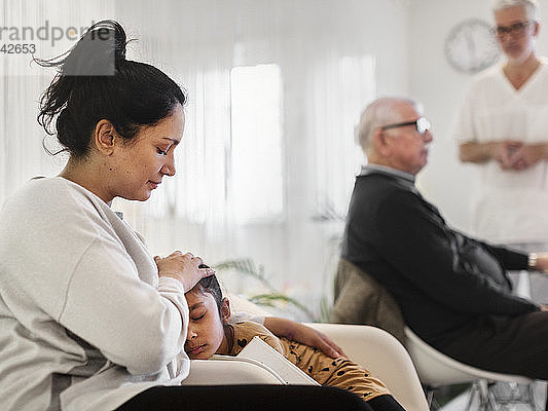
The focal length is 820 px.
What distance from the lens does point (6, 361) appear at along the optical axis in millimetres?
1319

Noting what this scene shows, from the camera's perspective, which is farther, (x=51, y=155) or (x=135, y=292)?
(x=51, y=155)

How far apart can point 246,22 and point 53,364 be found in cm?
218

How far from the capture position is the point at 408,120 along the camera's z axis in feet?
9.82

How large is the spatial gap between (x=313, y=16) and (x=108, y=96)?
2.62 meters

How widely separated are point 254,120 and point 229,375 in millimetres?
2013

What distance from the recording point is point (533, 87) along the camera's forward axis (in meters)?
3.65

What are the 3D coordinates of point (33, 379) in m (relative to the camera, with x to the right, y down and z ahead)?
(-0.38, 0.27, 1.27)

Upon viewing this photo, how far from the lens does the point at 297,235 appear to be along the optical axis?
12.5ft

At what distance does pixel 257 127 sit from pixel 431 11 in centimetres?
218

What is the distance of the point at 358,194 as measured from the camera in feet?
9.23

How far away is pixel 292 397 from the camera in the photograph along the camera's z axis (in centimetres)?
122

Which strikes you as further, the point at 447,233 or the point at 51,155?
the point at 447,233

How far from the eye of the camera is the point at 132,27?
2.09m

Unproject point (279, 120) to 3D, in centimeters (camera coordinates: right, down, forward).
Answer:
(2, -37, 360)

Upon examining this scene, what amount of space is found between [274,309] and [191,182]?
1.00 m

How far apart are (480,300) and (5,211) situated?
174 centimetres

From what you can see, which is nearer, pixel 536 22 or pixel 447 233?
pixel 447 233

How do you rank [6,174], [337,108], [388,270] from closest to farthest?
[6,174], [388,270], [337,108]

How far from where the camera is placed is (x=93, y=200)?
136 centimetres

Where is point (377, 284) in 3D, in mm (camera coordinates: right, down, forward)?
(341, 258, 2680)

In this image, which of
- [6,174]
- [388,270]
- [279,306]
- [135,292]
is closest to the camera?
[135,292]

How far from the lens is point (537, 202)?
3.68 m
